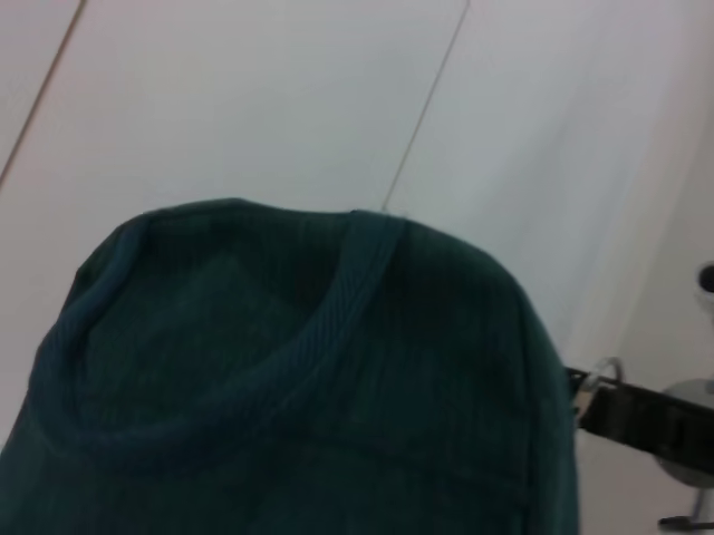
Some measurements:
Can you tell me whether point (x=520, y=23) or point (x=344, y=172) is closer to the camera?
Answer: I'd say point (x=344, y=172).
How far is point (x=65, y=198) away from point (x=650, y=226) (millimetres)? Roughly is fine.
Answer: Roughly 1331 millimeters in a straight line.
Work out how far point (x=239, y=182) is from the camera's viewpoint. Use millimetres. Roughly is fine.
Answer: Depth: 563 millimeters.
